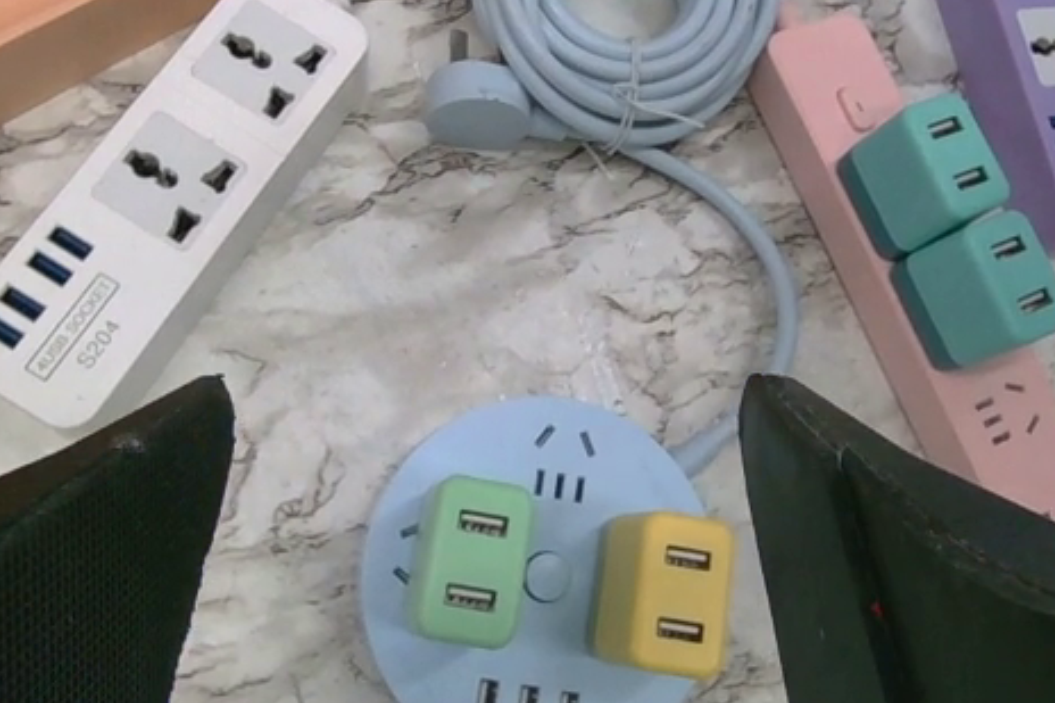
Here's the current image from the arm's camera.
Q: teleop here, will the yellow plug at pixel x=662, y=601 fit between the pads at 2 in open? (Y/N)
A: Y
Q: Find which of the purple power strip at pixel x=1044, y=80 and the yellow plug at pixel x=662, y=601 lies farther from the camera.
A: The purple power strip lies farther out.
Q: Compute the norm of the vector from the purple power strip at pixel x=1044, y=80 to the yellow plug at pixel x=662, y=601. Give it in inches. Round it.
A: Estimated: 10 in.
